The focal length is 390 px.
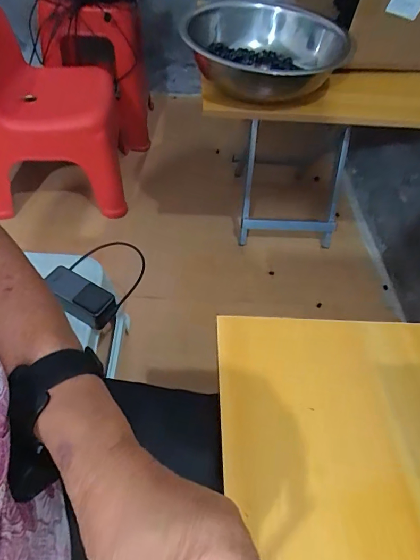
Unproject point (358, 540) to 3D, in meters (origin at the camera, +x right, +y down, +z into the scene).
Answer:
(0.119, 0.209, 0.325)

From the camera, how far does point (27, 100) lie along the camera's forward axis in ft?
3.529

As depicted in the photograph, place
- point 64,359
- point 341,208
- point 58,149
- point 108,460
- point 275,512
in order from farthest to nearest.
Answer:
point 341,208
point 58,149
point 275,512
point 64,359
point 108,460

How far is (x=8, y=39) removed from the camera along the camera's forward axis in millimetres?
986

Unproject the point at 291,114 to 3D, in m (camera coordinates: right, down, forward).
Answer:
(0.160, -0.327, 0.757)

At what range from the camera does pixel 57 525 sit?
0.935 ft

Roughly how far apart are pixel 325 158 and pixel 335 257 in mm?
379

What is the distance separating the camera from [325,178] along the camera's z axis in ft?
4.769

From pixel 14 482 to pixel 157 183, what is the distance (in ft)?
4.500

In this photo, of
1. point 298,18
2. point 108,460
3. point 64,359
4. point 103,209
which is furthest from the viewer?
point 103,209

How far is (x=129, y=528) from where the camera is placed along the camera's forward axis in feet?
0.668

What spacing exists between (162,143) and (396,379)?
4.720 ft

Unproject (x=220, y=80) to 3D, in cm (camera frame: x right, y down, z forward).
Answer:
(2.0, -38.0, 72.5)

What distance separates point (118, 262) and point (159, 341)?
0.236 metres

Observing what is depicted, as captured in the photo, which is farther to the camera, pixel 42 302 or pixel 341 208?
pixel 341 208

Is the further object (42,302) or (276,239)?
(276,239)

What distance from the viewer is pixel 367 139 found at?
1.269 meters

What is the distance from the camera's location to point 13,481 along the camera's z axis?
25.1cm

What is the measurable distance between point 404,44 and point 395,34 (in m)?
0.041

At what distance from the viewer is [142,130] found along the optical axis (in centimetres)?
129.5

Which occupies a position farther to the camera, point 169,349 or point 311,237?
point 311,237

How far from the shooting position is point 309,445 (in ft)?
1.196

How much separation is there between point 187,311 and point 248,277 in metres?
0.222
